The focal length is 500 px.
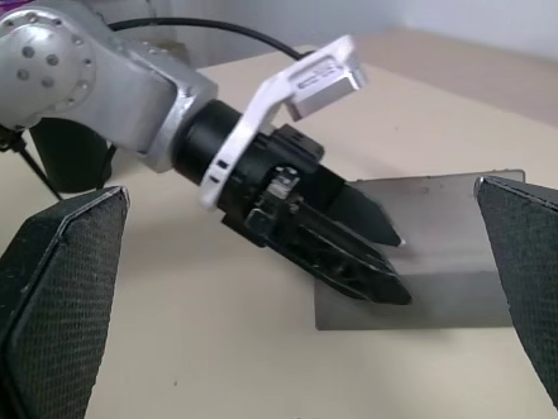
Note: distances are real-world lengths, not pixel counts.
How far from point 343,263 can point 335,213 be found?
4.4 centimetres

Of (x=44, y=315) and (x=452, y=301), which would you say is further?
(x=452, y=301)

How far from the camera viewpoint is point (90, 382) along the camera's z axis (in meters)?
0.080

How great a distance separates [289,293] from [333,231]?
0.240 ft

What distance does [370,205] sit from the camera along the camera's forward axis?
0.307 m

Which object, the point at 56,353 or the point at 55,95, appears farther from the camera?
the point at 55,95

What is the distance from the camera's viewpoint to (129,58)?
254 millimetres

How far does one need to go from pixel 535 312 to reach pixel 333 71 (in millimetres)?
189

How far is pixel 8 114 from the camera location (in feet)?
0.838

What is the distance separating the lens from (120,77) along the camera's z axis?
25.4 cm

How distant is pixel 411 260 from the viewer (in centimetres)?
29.5

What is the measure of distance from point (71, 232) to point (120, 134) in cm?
20.8

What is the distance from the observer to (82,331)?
76mm

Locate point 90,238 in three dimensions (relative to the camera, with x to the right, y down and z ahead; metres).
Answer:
(-0.031, 0.005, 0.081)

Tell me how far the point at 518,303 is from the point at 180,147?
0.216m

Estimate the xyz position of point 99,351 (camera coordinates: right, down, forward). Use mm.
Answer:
(-30, 24, 84)

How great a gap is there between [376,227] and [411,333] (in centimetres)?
6.3

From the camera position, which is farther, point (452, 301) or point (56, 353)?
point (452, 301)

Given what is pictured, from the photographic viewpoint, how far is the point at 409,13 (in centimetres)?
83.8

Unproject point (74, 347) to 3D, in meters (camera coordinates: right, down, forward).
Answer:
(-0.030, 0.020, 0.073)

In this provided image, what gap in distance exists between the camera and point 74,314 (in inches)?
2.86
